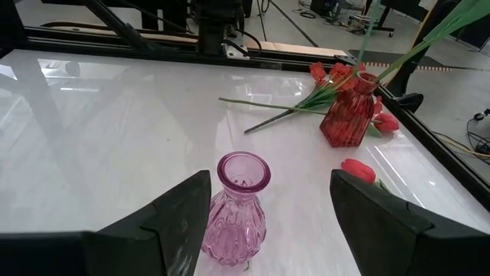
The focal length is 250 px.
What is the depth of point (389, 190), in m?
0.34
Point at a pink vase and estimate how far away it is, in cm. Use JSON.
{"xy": [235, 231], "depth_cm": 19.2}
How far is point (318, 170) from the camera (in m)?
0.35
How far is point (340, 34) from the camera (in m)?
3.95
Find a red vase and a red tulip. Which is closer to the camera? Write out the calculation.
Red vase: pixel (344, 125), depth ≈ 37.6 cm
Red tulip: pixel (353, 167), depth ≈ 33.7 cm
Compare the depths: 33.7 < 37.6
Answer: red tulip
